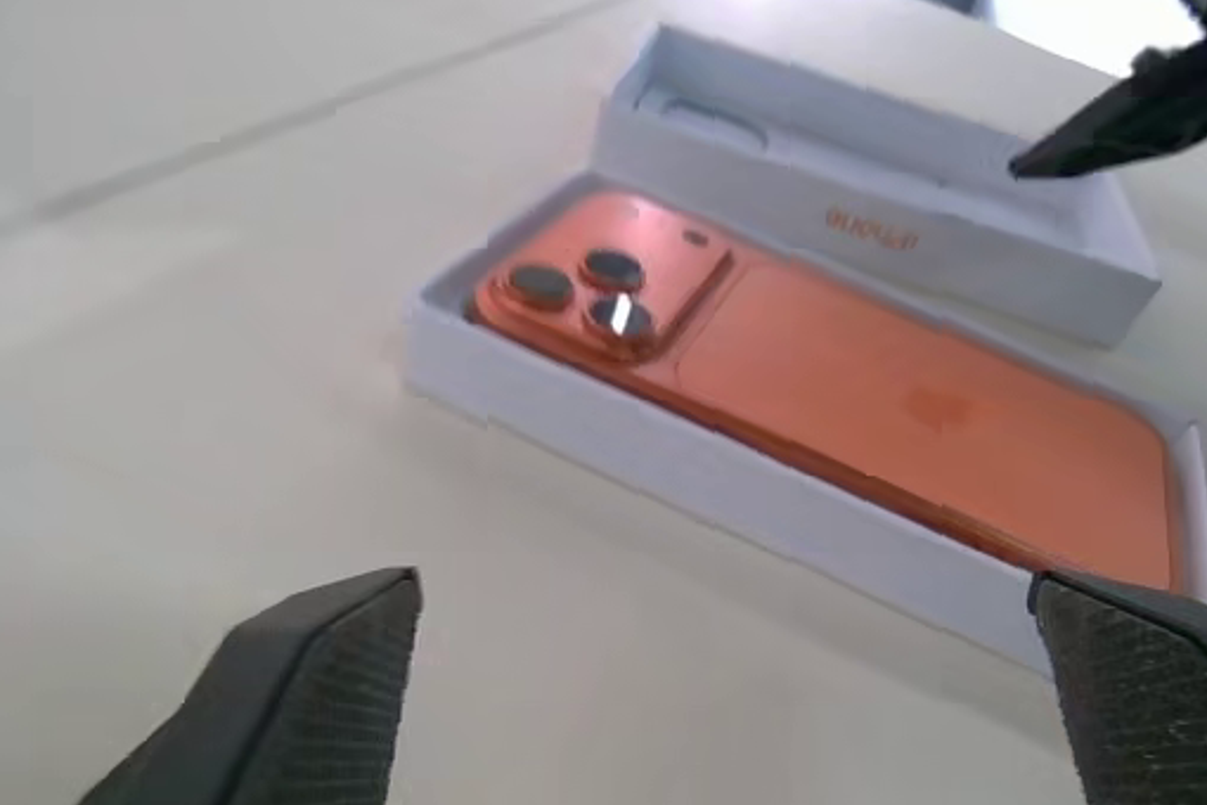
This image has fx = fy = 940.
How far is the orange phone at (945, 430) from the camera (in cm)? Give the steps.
True size ≈ 15.7 cm
Endpoints: (524, 245), (1176, 532)
Size in the image = √((1176 - 524)² + (532 - 245)²) = 712 px
Depth = focal length × true size / size in the image = 940 × 15.7 / 712 = 20.7 cm
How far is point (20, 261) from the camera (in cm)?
20.3
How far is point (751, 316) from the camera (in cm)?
22.0
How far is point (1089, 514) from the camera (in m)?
0.195
